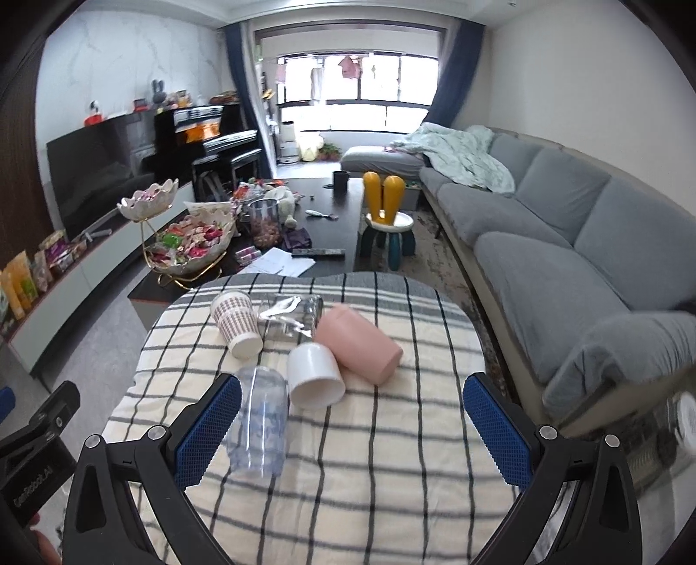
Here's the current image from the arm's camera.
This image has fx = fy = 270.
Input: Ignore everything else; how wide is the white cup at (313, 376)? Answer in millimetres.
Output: 64 millimetres
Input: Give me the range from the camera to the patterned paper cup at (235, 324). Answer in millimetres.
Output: 361 millimetres
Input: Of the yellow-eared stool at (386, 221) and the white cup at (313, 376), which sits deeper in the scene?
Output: the yellow-eared stool
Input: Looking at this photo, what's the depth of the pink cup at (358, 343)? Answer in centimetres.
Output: 33.6 centimetres
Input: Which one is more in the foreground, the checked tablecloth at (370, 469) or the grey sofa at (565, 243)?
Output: the checked tablecloth
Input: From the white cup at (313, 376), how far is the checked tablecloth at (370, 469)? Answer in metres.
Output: 0.129 metres
